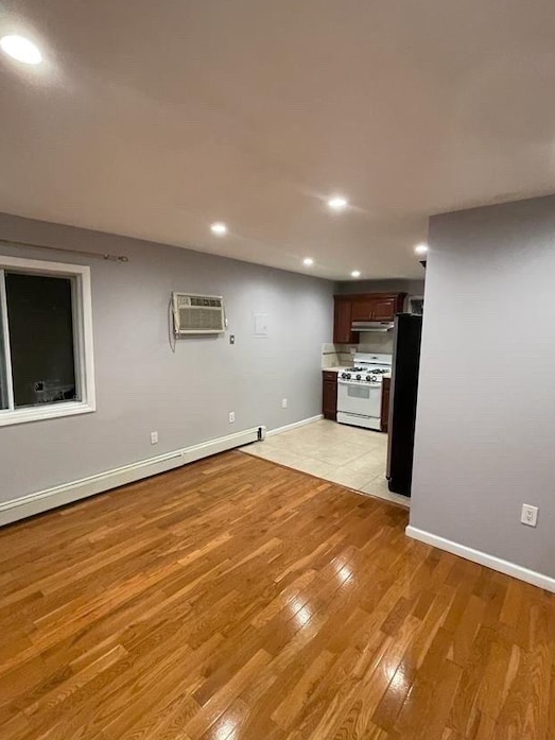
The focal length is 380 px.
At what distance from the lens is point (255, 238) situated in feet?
11.1

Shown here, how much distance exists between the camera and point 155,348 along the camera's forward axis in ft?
12.3

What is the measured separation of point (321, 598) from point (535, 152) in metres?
2.46

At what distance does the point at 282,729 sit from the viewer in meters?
1.42

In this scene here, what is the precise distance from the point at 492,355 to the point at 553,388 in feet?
1.21

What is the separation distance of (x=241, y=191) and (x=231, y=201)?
0.63ft

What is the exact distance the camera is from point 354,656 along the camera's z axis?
174 cm

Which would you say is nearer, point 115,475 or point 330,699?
point 330,699

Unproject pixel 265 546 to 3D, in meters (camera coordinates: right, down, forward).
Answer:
(-0.08, 1.25, 2.64)

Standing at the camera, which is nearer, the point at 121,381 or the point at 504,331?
the point at 504,331

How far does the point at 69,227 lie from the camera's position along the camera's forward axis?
10.1 ft

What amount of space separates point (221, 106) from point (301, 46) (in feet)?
1.33

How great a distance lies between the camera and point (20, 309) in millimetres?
3031

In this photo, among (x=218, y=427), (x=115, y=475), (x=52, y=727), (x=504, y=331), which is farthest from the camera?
(x=218, y=427)

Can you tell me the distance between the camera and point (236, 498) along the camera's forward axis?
3360mm

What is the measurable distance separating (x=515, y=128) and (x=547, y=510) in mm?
2042

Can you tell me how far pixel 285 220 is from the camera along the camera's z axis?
278cm

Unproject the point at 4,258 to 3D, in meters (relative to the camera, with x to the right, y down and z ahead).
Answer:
(-1.96, -0.80, 2.77)

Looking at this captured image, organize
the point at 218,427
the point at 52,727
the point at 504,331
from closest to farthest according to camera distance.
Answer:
the point at 52,727 → the point at 504,331 → the point at 218,427

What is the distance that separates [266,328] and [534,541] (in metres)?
3.59

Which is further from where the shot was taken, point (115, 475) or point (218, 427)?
point (218, 427)

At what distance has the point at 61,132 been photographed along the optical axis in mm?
1574

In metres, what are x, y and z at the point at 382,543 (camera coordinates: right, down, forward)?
(0.77, 1.26, 2.69)
